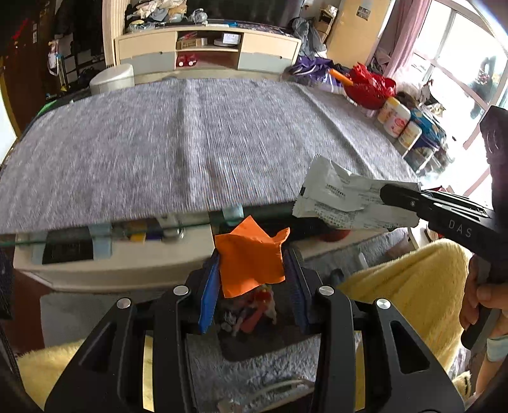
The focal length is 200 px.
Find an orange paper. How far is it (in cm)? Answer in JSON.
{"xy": [251, 257], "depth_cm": 11.2}
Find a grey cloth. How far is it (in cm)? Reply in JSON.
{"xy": [171, 145], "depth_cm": 25.6}
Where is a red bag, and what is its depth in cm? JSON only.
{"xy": [371, 89], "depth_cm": 46.9}
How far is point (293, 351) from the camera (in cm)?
43.8
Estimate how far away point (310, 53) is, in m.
1.35
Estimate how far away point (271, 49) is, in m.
1.21
